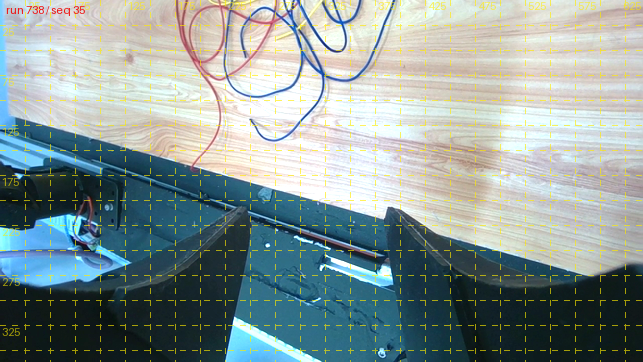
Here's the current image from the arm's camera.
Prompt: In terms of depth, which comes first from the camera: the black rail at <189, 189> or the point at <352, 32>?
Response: Going with the point at <352, 32>.

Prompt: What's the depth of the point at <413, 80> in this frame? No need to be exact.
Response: Its depth is about 252 mm.

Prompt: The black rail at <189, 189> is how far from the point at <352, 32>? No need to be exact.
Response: roughly 272 mm

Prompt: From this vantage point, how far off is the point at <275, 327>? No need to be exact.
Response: Maybe 337 mm.

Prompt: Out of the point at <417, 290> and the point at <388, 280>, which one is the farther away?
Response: That would be the point at <388, 280>.

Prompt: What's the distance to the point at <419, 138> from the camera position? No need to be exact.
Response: The camera is 255 mm from the point at <419, 138>.

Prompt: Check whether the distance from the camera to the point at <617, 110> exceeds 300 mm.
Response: nope

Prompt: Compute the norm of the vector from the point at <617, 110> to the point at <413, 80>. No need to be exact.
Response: Roughly 128 mm.

